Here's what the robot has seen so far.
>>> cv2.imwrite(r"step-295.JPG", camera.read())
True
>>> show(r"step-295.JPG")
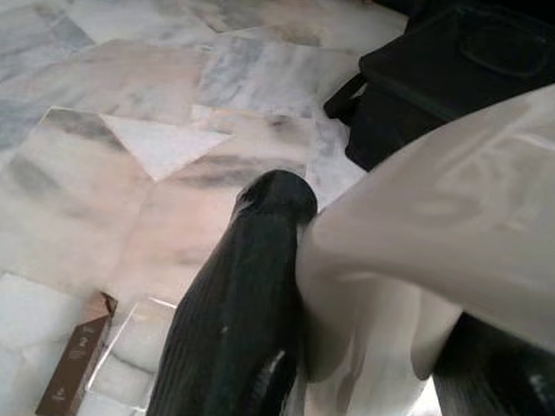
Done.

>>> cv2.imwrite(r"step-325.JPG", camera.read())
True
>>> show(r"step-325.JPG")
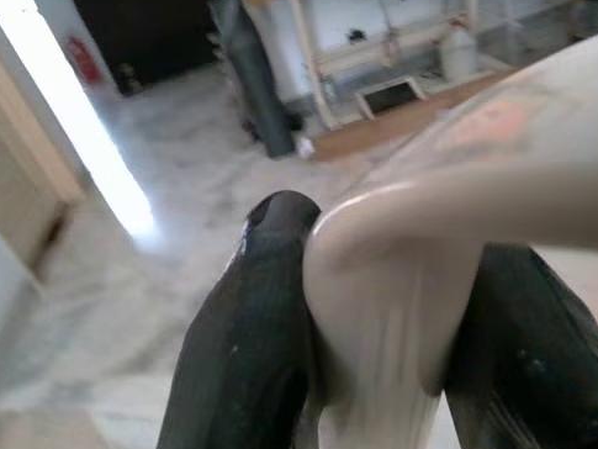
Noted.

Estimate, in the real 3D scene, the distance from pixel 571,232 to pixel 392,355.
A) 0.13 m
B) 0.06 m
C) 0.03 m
C

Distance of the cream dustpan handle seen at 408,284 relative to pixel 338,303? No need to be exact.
0.01 m

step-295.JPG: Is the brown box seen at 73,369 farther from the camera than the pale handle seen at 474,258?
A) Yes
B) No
A

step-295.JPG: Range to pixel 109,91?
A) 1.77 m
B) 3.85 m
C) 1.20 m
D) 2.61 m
C

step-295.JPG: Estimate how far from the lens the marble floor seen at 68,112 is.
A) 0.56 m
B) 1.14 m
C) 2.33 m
B

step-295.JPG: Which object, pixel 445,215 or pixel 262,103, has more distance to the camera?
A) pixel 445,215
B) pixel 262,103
B

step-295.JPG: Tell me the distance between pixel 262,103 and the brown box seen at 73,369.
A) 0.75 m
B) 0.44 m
A

